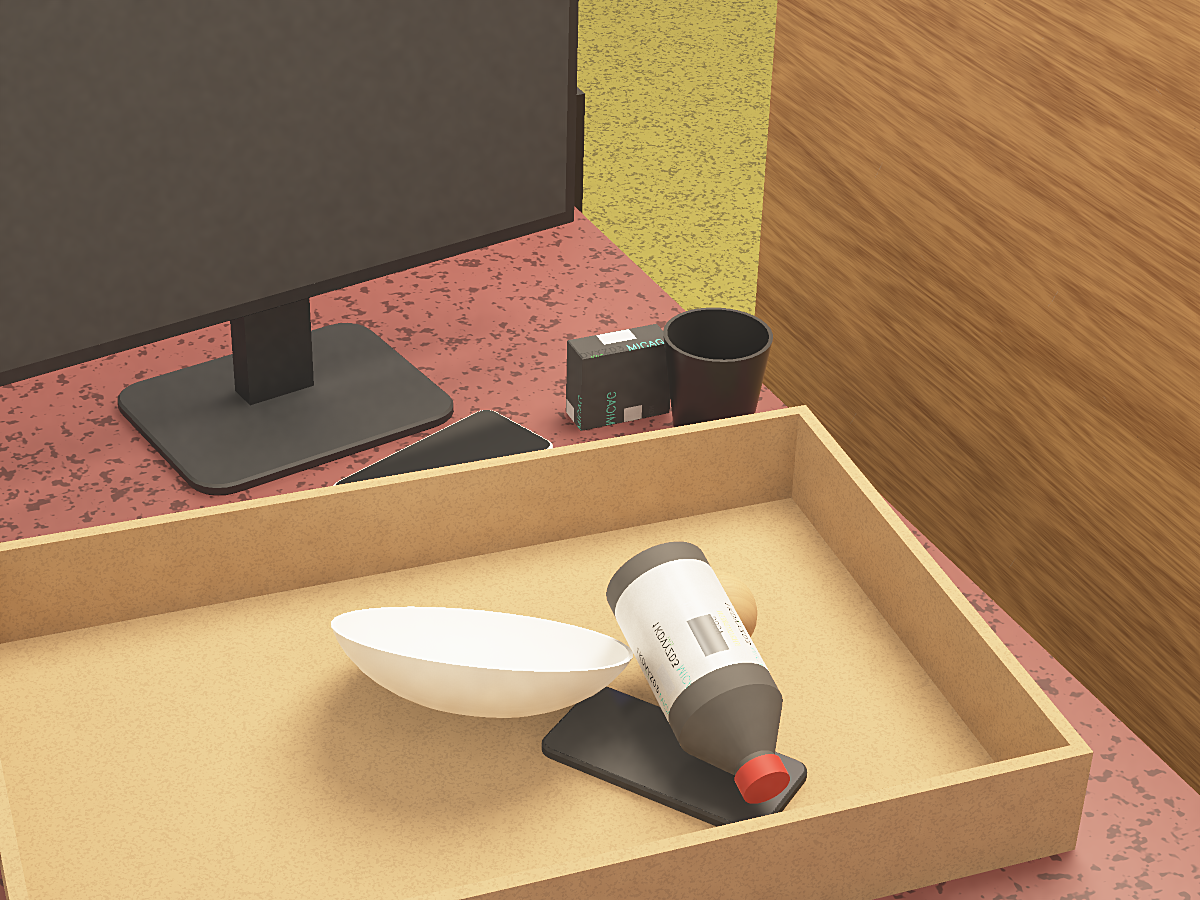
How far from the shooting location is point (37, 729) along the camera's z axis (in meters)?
1.371

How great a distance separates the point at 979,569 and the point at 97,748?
0.850 metres

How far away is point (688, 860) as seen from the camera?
1.199 meters

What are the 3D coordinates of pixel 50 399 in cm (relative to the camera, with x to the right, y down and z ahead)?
(-42.4, -3.9, 170.6)

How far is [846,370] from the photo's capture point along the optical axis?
2.047 metres

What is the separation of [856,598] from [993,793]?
0.274m

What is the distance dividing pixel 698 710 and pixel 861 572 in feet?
0.833

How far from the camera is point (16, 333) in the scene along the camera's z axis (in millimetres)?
1528

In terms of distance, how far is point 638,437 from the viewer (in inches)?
60.65

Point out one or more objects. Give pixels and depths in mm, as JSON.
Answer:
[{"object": "phone", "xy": [654, 760], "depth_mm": 1349}, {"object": "monitor", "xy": [265, 199], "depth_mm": 1596}]

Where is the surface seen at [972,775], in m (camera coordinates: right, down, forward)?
(0.210, 0.184, 1.248)

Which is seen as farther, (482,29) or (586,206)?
(586,206)

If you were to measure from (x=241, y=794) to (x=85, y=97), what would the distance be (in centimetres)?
48.4

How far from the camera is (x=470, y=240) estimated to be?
1725mm

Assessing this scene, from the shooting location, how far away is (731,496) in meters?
1.591

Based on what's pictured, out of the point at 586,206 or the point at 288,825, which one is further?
the point at 586,206

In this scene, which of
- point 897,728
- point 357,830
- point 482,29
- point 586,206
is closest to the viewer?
point 357,830

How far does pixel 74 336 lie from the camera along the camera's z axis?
1.556m
